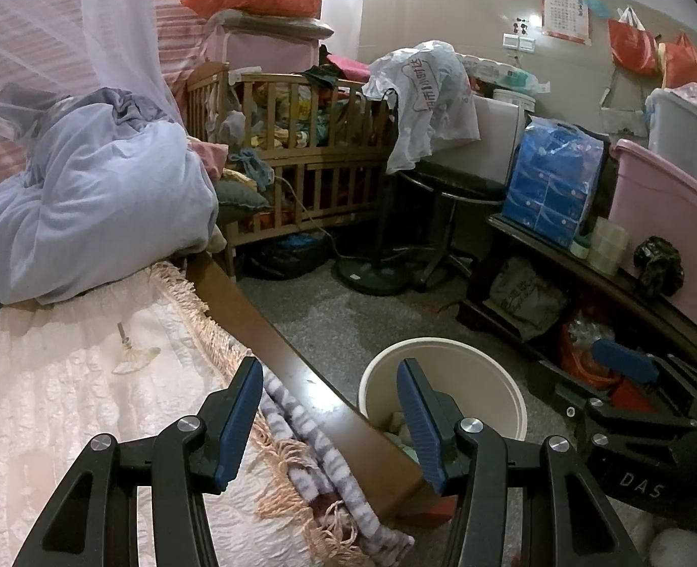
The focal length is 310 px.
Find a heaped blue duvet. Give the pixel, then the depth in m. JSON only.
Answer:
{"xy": [81, 213], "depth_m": 0.296}

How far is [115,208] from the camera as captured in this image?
12.60 inches

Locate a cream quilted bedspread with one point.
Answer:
(55,391)

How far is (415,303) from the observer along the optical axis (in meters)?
1.235

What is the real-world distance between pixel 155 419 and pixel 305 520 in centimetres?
16.6

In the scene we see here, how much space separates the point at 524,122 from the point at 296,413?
4.016 feet

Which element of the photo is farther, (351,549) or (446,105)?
(446,105)

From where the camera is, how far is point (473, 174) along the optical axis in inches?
43.43

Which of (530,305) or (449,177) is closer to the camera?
(530,305)

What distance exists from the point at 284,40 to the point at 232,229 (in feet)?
2.786

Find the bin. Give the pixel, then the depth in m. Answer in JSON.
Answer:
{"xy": [485, 365], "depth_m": 0.481}

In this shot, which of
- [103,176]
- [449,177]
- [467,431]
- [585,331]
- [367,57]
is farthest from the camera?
[367,57]

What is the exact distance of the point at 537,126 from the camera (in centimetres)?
75.9

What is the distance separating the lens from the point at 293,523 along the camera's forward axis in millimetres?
182

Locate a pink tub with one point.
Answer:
(677,223)

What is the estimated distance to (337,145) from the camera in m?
1.140

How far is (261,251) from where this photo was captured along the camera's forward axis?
118.2 cm

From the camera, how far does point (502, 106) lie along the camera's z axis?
0.930 meters

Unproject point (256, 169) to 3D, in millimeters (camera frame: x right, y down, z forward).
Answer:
(-298, -378, 950)

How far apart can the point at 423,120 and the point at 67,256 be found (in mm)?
1021

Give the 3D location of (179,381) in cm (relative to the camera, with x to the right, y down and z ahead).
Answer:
(-17.7, 10.2, 28.1)
